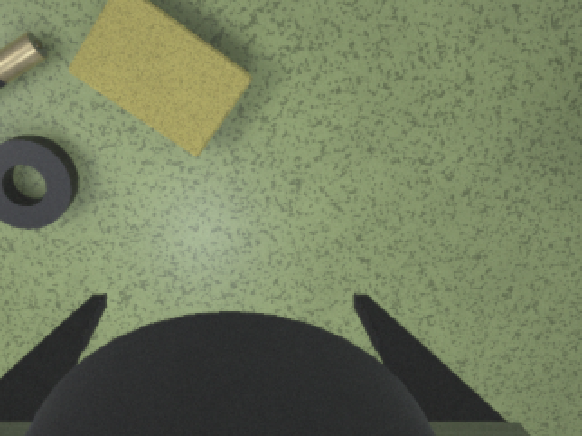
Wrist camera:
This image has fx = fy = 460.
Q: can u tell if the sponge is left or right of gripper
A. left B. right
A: A
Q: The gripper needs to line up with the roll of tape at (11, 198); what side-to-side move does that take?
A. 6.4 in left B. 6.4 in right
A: A
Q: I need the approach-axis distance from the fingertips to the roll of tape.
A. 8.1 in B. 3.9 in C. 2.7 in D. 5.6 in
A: A
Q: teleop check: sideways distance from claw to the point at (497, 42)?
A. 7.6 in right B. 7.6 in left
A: A
